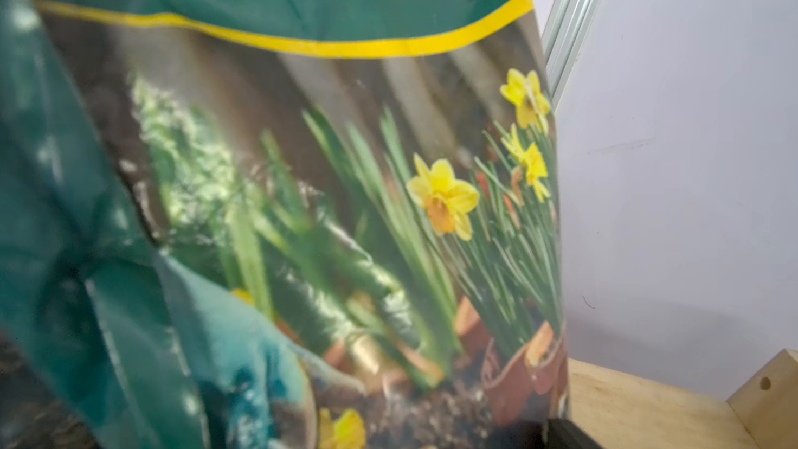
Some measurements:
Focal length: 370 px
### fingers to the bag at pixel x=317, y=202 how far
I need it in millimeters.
63

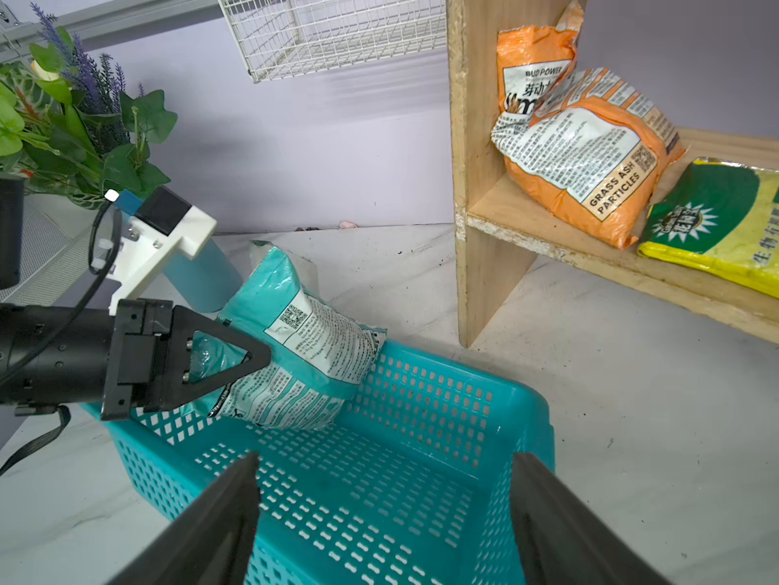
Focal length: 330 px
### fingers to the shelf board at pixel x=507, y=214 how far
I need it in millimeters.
241

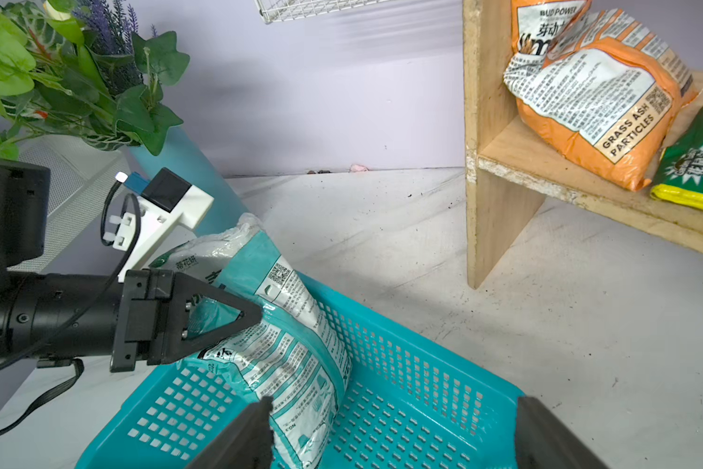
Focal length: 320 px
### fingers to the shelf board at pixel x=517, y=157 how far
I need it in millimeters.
237

